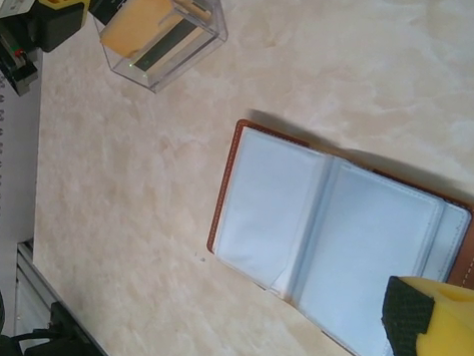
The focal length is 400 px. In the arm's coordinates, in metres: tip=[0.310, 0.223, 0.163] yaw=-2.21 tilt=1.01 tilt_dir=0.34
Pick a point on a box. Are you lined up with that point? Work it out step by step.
Box: pixel (200, 13)
Going straight down, the gripper lands at: (437, 231)
Offset right in the picture: about -0.158 m
Offset up in the picture: about 0.147 m
Picture right, in the arm's axes = (cos(yaw), sin(yaw)) = (cos(-2.21), sin(-2.21)) = (-0.597, -0.803)
Picture up, in the arm's axes = (-sin(yaw), cos(yaw)) = (0.803, -0.597)
Move = offset right * picture right + offset up * picture up = -0.158 * (-0.597, -0.803) + 0.147 * (0.803, -0.597) = (0.212, 0.039) m
Goal = tip + move = (0.310, 0.223) + (0.212, 0.039) = (0.522, 0.262) m
Length of the move = sqrt(0.212^2 + 0.039^2) = 0.216 m
Lined up (within 0.02 m)? 0.216 >= 0.02, so no
